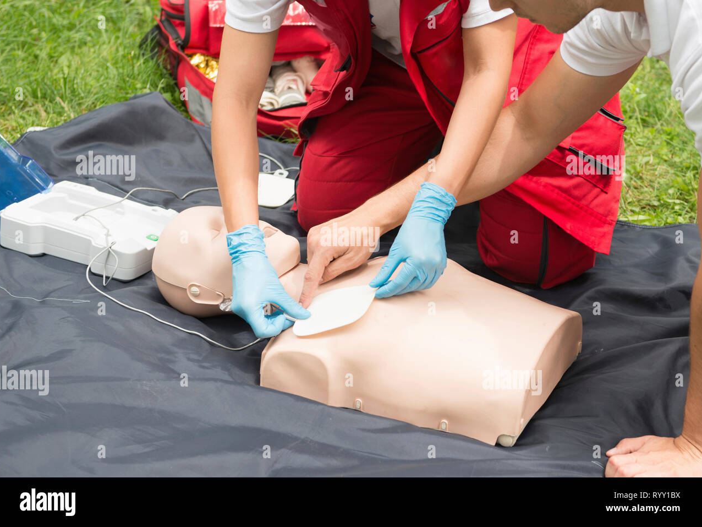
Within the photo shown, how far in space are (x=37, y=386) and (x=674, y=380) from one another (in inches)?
50.0

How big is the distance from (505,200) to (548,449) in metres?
0.78

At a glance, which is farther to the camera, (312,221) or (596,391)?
(312,221)

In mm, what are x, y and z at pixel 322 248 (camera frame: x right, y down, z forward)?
(-59, -31, 1388)

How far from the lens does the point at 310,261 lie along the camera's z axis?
1.43m

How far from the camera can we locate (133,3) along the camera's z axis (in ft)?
11.5

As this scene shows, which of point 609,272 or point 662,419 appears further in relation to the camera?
point 609,272

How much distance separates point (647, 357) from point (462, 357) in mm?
470

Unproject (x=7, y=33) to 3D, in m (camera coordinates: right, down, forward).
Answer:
(-1.59, -1.06, 3.06)

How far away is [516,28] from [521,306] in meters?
0.65

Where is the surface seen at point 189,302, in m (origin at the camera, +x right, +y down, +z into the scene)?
(-0.37, 0.09, 1.52)

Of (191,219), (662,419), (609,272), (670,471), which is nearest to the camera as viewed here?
(670,471)

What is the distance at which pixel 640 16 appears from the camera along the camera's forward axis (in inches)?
43.6

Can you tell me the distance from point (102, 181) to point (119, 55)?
3.67ft

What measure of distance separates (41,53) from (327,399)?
8.23 feet

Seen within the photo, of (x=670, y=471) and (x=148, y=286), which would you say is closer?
(x=670, y=471)

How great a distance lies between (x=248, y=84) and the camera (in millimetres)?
1570

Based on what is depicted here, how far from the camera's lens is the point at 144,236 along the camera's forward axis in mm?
1742

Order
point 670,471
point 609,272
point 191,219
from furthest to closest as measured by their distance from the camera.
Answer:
point 609,272 → point 191,219 → point 670,471

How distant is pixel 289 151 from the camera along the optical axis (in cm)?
237

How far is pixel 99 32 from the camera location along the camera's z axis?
3221 millimetres

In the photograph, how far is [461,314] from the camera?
1295 mm

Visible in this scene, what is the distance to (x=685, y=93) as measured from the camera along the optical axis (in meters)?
0.98
